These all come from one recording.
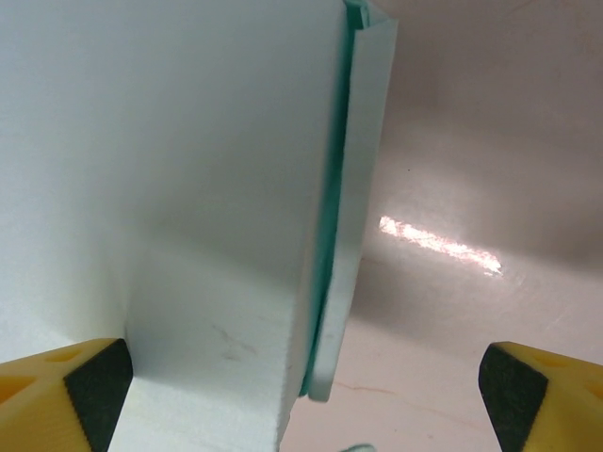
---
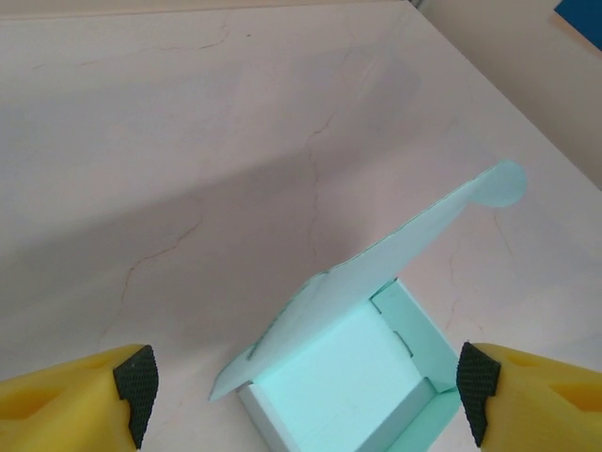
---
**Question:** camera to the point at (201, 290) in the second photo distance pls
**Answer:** 0.292 meters

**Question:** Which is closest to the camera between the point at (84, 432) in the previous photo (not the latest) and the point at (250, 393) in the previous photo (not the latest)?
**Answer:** the point at (84, 432) in the previous photo (not the latest)

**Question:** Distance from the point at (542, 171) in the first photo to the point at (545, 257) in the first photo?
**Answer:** 0.027 meters

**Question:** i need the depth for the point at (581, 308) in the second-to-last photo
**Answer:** 0.113 meters

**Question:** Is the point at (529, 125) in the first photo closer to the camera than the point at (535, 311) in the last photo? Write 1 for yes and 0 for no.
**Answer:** 1

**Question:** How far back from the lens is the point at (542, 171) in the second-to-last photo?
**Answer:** 0.099 meters

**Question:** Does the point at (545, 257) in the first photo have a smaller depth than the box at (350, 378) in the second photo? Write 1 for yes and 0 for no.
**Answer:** 1

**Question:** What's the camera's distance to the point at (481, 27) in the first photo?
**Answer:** 0.089 meters

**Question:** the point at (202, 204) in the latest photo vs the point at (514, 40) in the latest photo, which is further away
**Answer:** the point at (514, 40) in the latest photo

